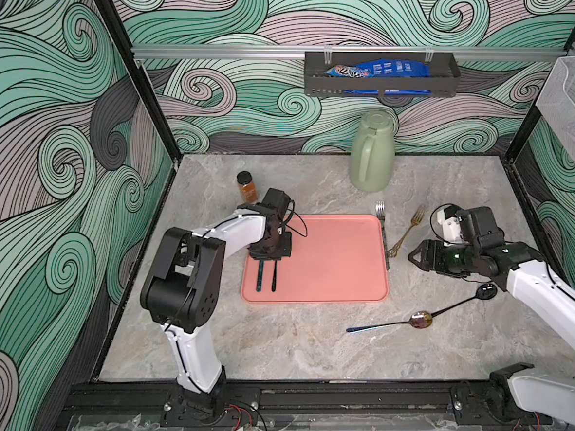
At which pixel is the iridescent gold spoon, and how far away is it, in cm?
(420, 319), 84.9 cm
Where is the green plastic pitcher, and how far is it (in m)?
(371, 166), 1.028 m
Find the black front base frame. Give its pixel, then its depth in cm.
(243, 399), 75.2 cm
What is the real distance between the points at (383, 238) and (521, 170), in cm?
60.3
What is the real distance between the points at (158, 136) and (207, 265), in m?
0.820
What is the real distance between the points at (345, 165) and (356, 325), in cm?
52.7
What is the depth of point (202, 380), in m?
0.608
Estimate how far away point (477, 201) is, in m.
1.113
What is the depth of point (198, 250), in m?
0.544
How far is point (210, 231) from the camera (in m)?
0.559
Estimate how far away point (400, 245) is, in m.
1.008
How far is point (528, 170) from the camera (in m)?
1.192
